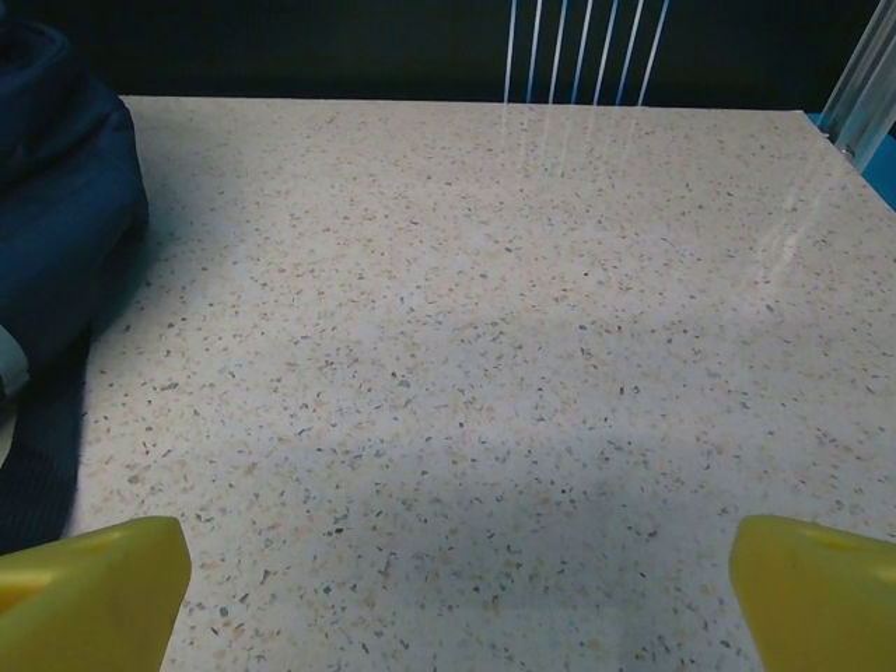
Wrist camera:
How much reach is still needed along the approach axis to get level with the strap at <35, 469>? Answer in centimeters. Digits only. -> 9.1
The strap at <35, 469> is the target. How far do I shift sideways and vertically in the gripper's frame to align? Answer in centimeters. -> left by 15.6 / down by 6.0
